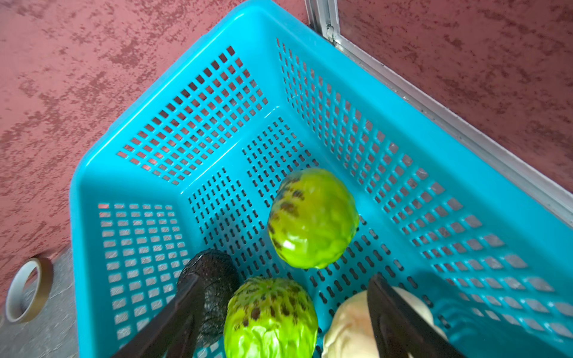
Q: Suppose the blackish fruit @ (213, 272) slid a tiny bit left within the picture. Would its on-screen distance from the beige fruit @ (347, 325) grow?
A: yes
Q: Which half of the photo would a careless crop have to discard to lose the part of the teal basket @ (186, 123), left or right?
A: left
Q: Would the left-right distance between the blackish fruit @ (213, 272) and the beige fruit @ (347, 325) start shrinking if the blackish fruit @ (213, 272) rolled toward the right of the picture?
A: yes
